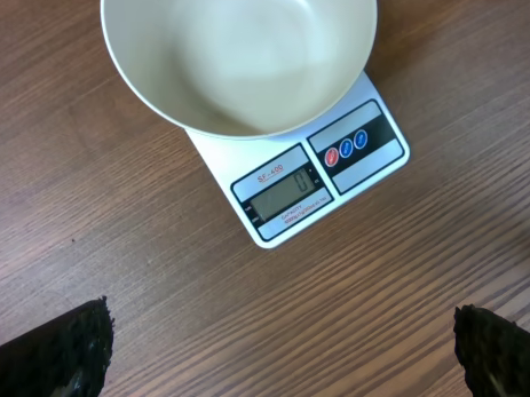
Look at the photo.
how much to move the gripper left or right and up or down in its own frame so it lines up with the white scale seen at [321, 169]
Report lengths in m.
0.024 meters to the right; 0.047 meters down.
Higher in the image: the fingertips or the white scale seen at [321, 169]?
The white scale seen at [321, 169].
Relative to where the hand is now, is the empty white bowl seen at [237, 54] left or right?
Left.
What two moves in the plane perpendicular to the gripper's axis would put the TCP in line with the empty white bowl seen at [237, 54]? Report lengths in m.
0.044 meters to the left; 0.040 meters up.
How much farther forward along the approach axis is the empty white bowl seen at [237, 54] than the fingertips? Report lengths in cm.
24.5 centimeters.
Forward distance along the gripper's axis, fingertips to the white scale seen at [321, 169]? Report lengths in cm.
21.3 centimeters.
